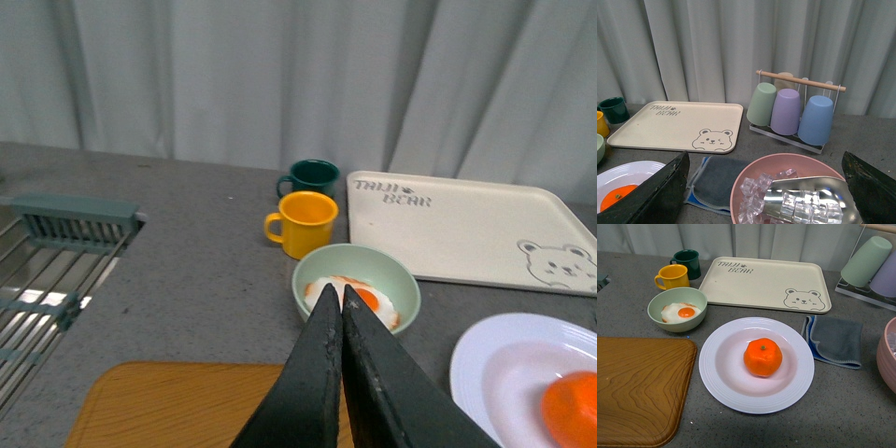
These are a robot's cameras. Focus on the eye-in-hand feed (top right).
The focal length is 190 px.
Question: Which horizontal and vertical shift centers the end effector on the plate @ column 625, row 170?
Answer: 28.9 centimetres to the left; 25.5 centimetres down

